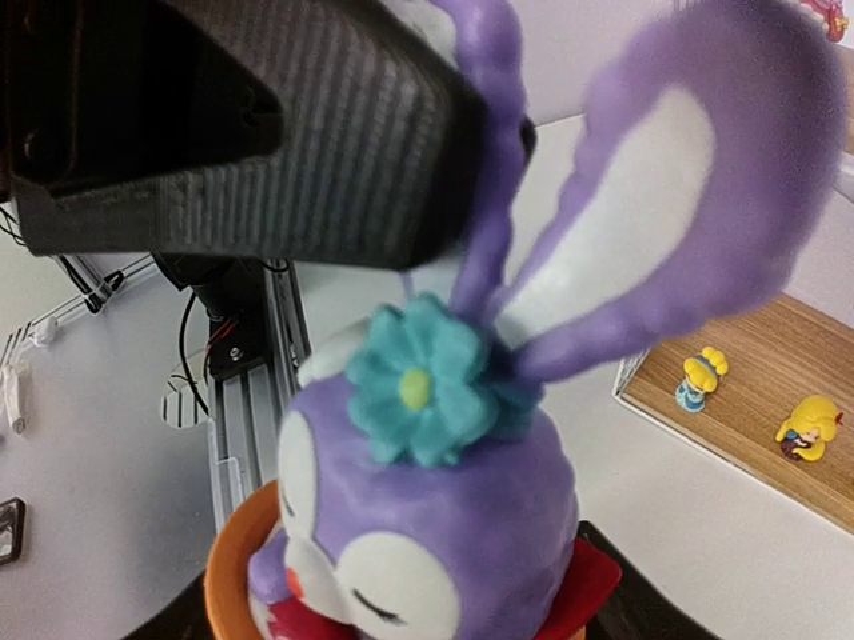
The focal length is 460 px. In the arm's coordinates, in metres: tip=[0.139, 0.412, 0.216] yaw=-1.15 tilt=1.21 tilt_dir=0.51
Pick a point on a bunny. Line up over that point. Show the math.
Bunny: pixel (429, 503)
Where the gripper would land: (414, 554)
Gap right in the picture ~ 0.013 m
Gap up in the picture ~ -0.006 m, ignoring height (the point only appears above the landing spot because of the viewpoint)
Picture right, in the arm's axes = (cos(yaw), sin(yaw)) = (cos(-1.15), sin(-1.15)) = (0.408, -0.913)
Picture up, in the arm's axes = (-sin(yaw), cos(yaw)) = (0.913, 0.408)
Move = gap right * picture right + gap up * picture up = 0.013 * (0.408, -0.913) + (-0.006) * (0.913, 0.408) = (0.000, -0.014) m
New position = tip + move = (0.139, 0.412) + (0.000, -0.014) = (0.139, 0.398) m
Length of the move = sqrt(0.000**2 + (-0.014)**2) = 0.014 m
Lined up before moving (within 0.02 m)? 0.014 < 0.02, so yes
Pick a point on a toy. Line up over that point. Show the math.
Toy: pixel (707, 367)
Where the gripper would land: (414, 554)
Gap right in the picture ~ 0.170 m
Gap up in the picture ~ 0.132 m
Picture right, in the arm's axes = (cos(yaw), sin(yaw)) = (cos(-1.15), sin(-1.15)) = (0.408, -0.913)
Picture up, in the arm's axes = (-sin(yaw), cos(yaw)) = (0.913, 0.408)
Move = gap right * picture right + gap up * picture up = 0.170 * (0.408, -0.913) + 0.132 * (0.913, 0.408) = (0.190, -0.101) m
New position = tip + move = (0.139, 0.412) + (0.190, -0.101) = (0.329, 0.311) m
Length of the move = sqrt(0.190**2 + (-0.101)**2) = 0.215 m
Lined up before moving (within 0.02 m)? 0.215 >= 0.02, so no
